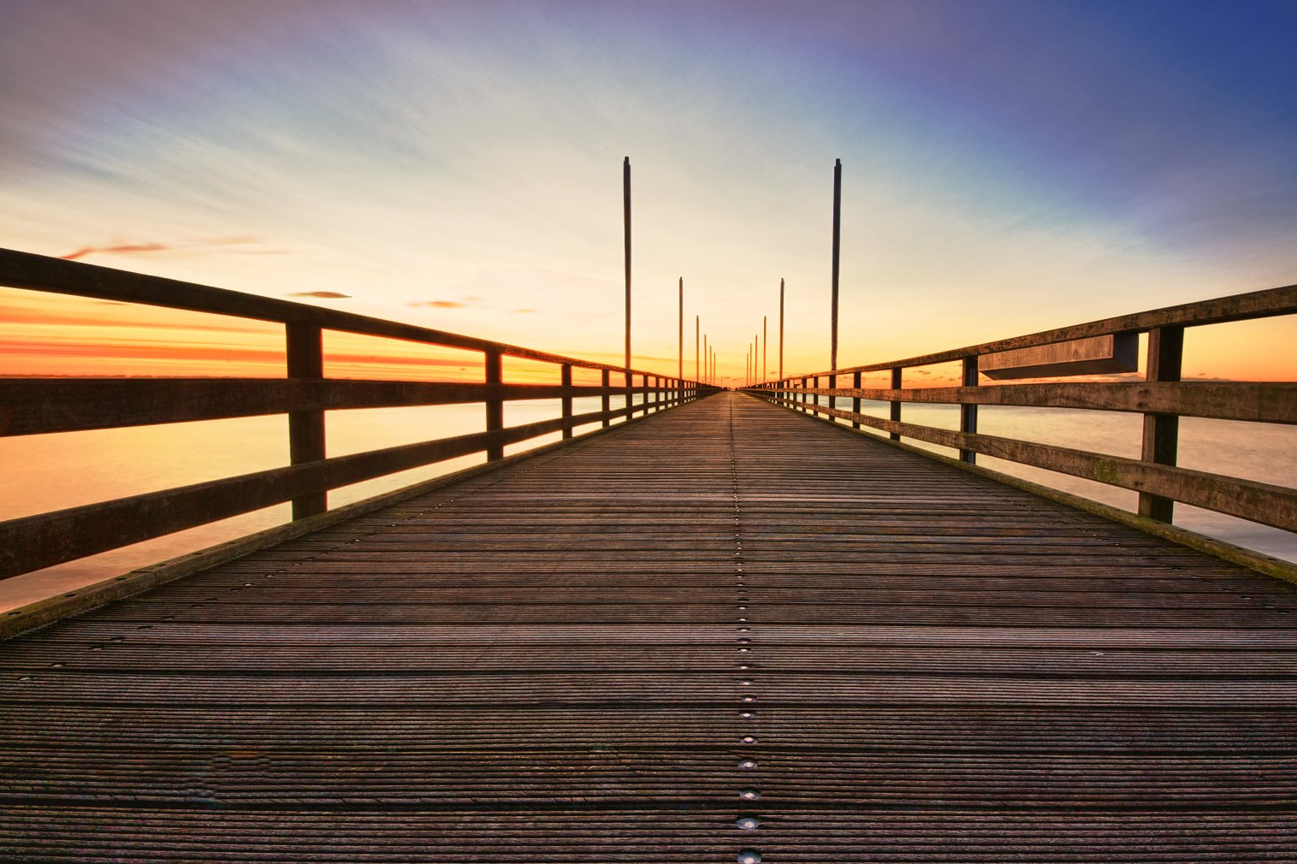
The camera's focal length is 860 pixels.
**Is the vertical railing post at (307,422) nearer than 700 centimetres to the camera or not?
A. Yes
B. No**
A

